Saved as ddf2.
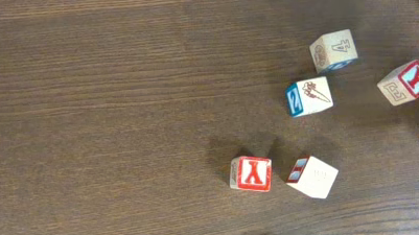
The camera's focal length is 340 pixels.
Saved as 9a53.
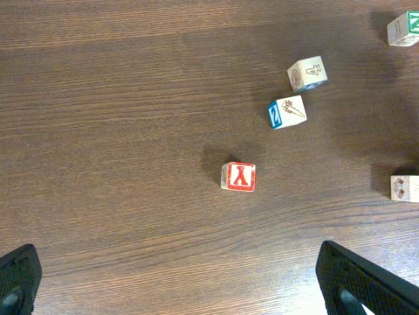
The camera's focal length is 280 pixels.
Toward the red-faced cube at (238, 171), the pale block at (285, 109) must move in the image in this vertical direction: down.
